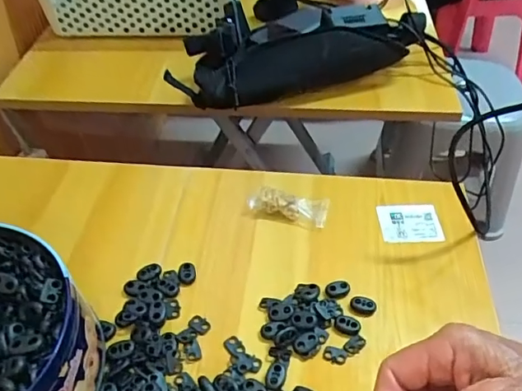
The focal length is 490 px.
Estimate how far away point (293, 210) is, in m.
0.475
